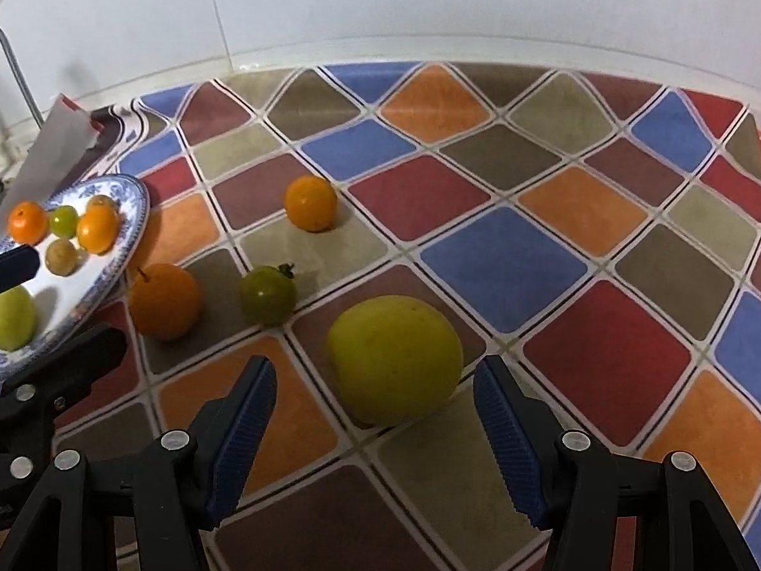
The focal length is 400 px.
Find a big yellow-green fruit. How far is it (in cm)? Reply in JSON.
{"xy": [395, 360], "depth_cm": 12.5}
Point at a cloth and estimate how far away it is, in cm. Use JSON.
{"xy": [505, 262], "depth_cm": 20.3}
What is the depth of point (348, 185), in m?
0.263
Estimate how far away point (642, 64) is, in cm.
27.4
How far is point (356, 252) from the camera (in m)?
0.219
